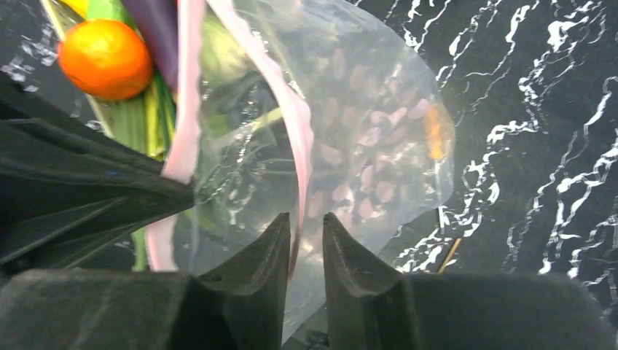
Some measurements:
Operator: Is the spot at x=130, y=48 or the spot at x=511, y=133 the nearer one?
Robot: The spot at x=130, y=48.
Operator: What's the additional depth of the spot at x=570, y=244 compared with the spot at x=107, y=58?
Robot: 12.0cm farther.
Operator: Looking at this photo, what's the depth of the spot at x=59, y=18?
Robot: It's about 34.7cm away.
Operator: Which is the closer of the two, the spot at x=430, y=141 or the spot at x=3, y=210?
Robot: The spot at x=3, y=210 is closer.
